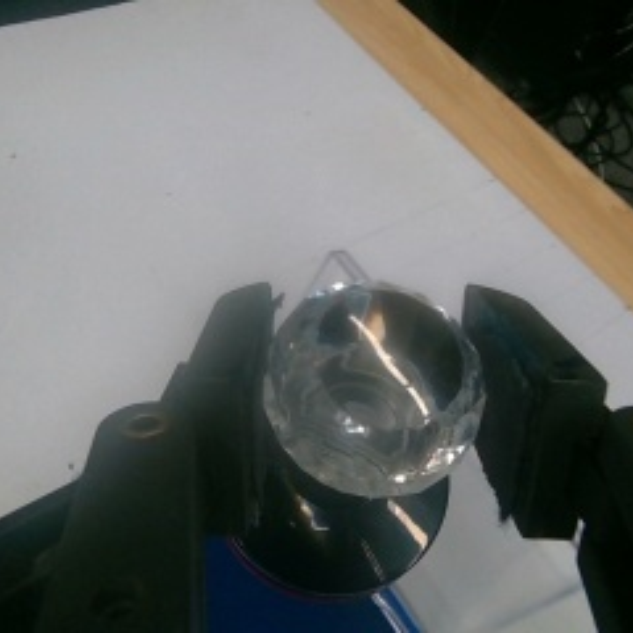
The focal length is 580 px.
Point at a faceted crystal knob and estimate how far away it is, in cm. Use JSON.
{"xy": [373, 389], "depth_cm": 8.9}
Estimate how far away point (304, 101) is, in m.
0.405
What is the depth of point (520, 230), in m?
0.366
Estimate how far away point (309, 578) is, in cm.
10.1
